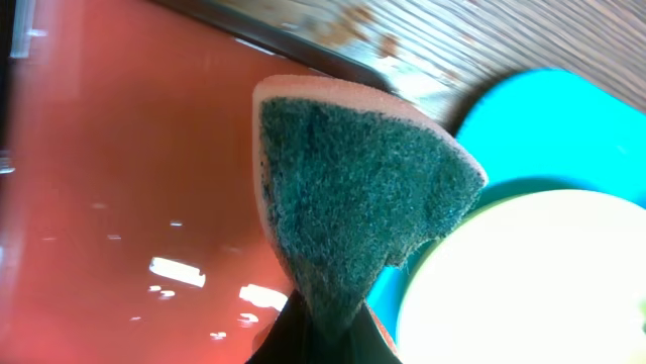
How much distance separates the camera from the spot at pixel (364, 26)?
A) 0.094 metres B) 0.051 metres C) 0.175 metres
C)
How far off is the spot at pixel (501, 80) from the spot at pixel (364, 26)?
A) 0.034 metres B) 0.055 metres C) 0.088 metres
C)
What is the distance between the camera and the spot at pixel (425, 327)?
A) 0.216 metres B) 0.145 metres
A)
camera to the spot at pixel (533, 184) distance pls
A) 0.022 metres B) 0.048 metres C) 0.212 metres D) 0.100 metres
C)
depth of the spot at pixel (154, 276)
A) 0.415 metres B) 0.047 metres C) 0.201 metres D) 0.097 metres
C)
Could you estimate how far the spot at pixel (501, 80) is from the camera?
A) 0.048 metres B) 0.096 metres C) 0.024 metres D) 0.193 metres
D)
At what distance from the camera does the spot at pixel (506, 36) appear?
A) 0.052 metres B) 0.098 metres C) 0.027 metres D) 0.186 metres
D)
